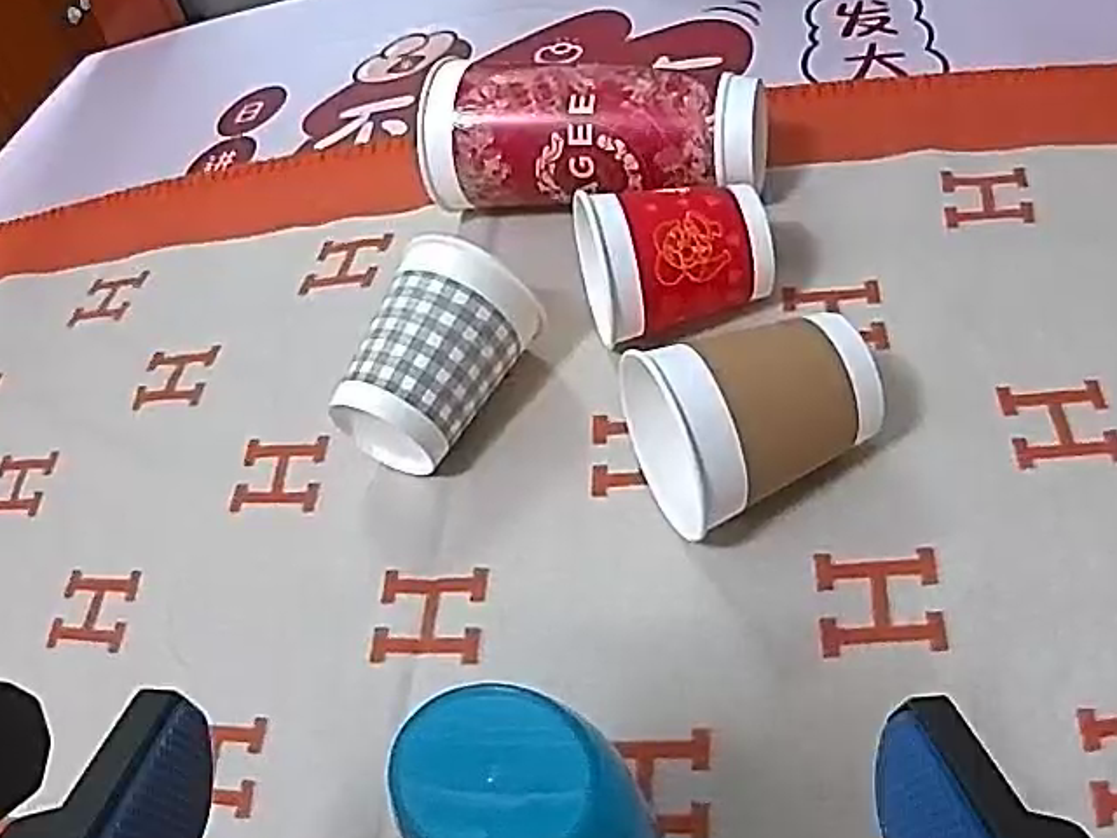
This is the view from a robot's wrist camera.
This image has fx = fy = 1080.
[request] Sweeping upward from the bottom border of the picture, would the small red cup @ (x=665, y=257) be reached after the brown cup @ (x=742, y=414)?
1) yes 2) no
[reply] 1
[request] Pulled directly away from the camera, would the blue plastic cup @ (x=519, y=809) lead the way ahead of the small red cup @ (x=665, y=257)?
1) yes 2) no
[reply] 2
[request] If the camera's near clipping plane were pushed steadily outward, which of the brown cup @ (x=742, y=414) or the blue plastic cup @ (x=519, y=809) would get clipped first?
1) the brown cup 2) the blue plastic cup
[reply] 2
[request] If the aim is to nudge the blue plastic cup @ (x=519, y=809) so it ends up nearer the brown cup @ (x=742, y=414), should the gripper contact the blue plastic cup @ (x=519, y=809) on its left or right side from the camera's perspective?
1) left 2) right
[reply] 1
[request] Would shoving the brown cup @ (x=742, y=414) rightward bring it closer to the middle of the picture?
1) no 2) yes
[reply] 1
